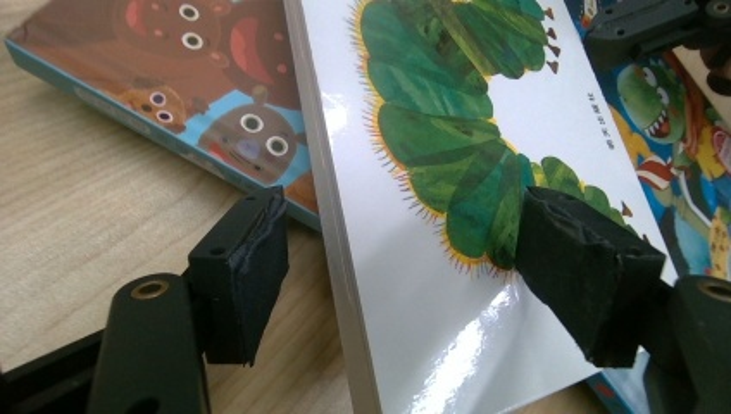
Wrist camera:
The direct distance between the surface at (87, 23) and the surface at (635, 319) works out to 14.1 cm.
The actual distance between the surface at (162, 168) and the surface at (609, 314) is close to 11.9 cm.
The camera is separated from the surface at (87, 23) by 9.7 cm.
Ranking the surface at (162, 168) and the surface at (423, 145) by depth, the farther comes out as the surface at (162, 168).
